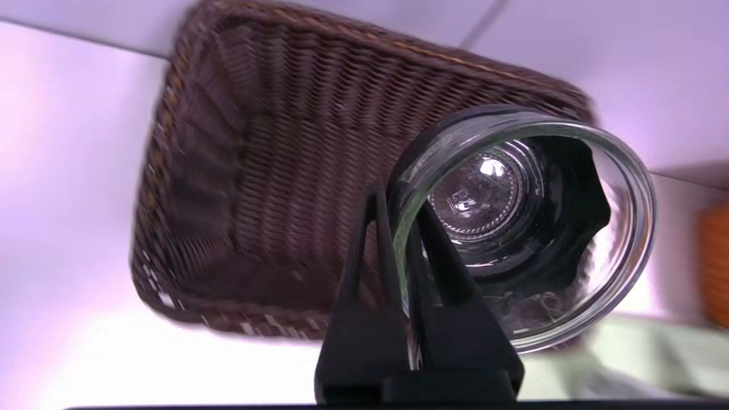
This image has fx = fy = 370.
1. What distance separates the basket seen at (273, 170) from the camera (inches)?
12.2 in.
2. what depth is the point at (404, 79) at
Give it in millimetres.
269 mm.
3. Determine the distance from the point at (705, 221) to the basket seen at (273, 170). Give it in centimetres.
46.7 cm.
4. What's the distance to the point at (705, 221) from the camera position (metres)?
0.403 m.
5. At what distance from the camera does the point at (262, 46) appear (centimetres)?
25.0 cm.
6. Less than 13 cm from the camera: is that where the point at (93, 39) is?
No.
